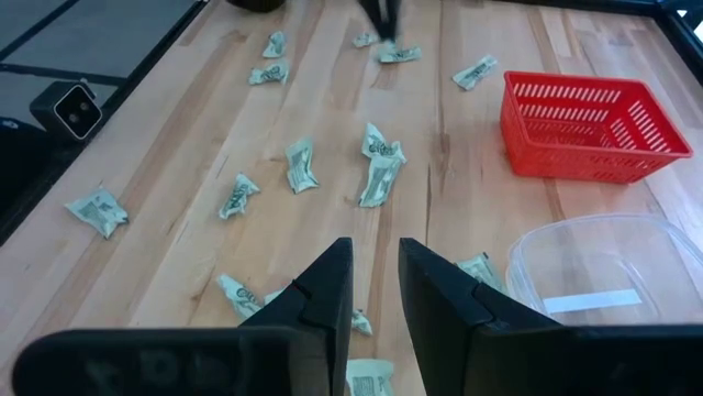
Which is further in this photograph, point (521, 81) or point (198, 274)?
point (521, 81)

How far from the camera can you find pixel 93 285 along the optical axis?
28.7 cm

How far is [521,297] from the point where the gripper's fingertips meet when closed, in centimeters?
22.8

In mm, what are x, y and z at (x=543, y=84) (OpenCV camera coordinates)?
(211, -121, 388)

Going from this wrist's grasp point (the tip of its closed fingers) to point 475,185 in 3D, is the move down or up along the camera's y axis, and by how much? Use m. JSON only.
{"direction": "up", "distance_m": 0.029}

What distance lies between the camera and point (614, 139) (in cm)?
39.6

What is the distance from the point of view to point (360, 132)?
0.402 meters

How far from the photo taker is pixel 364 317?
266 mm

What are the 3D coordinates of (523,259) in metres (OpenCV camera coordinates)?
(0.149, 0.054, 0.306)

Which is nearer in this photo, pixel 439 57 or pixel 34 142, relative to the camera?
pixel 34 142

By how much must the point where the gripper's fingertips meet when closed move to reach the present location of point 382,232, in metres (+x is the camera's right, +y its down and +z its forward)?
(0.020, 0.014, 0.216)

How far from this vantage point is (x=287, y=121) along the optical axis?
1.343 feet

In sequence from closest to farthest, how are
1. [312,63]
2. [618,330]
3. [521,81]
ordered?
[618,330], [521,81], [312,63]

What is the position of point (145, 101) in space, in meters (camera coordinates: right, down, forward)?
(-0.241, -0.112, 0.423)

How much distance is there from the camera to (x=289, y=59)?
0.482 meters

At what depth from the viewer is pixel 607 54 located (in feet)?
1.684

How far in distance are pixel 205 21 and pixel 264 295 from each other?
0.448m

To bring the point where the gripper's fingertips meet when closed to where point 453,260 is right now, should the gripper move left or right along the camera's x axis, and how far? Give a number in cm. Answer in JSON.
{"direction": "right", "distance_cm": 8.0}

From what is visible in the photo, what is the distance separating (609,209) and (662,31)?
1.365ft

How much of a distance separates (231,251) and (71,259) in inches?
5.23

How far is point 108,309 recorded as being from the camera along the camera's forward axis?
0.904 feet

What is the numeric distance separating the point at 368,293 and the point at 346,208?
85mm

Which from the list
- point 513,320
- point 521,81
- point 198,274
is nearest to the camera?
point 513,320

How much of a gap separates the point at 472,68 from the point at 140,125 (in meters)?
0.415

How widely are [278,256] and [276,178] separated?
0.285 ft

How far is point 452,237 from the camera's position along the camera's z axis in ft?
1.065

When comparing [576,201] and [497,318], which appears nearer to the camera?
[497,318]
